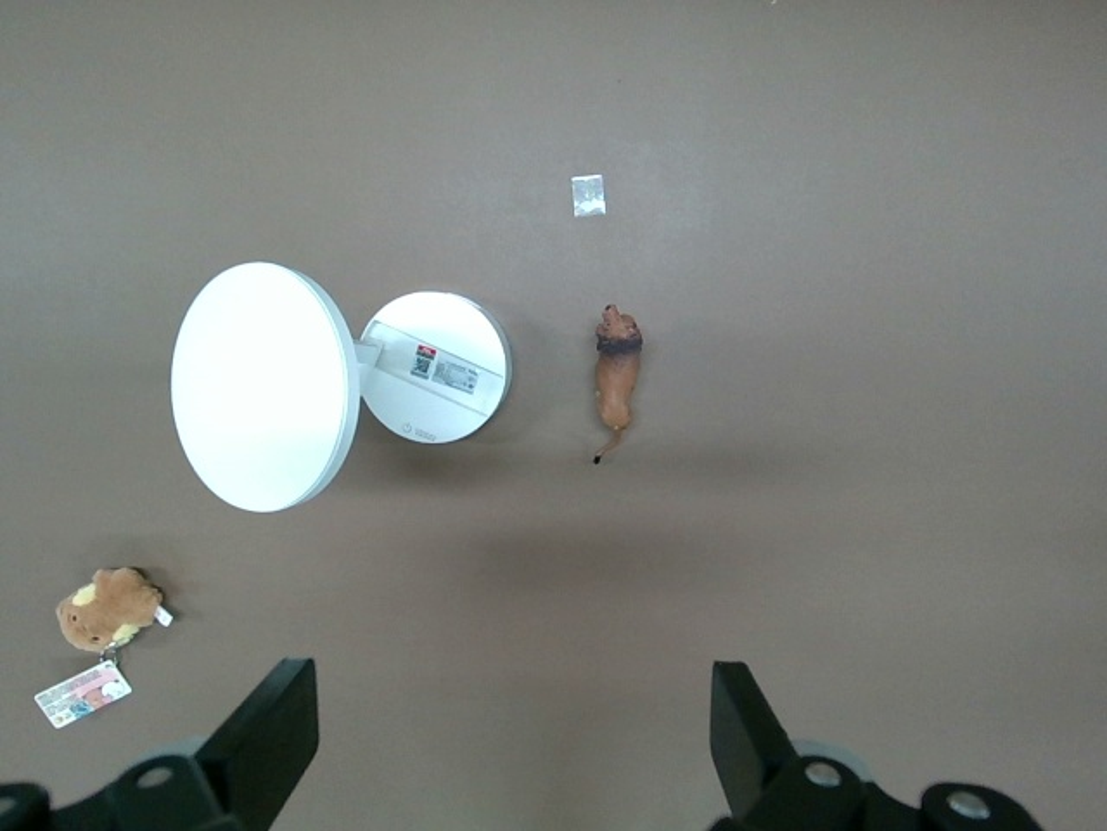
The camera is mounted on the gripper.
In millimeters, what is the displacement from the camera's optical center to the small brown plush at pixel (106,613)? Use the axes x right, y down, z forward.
-390, 164, 573
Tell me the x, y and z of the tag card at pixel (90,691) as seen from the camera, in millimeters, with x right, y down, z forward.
-432, 248, 613
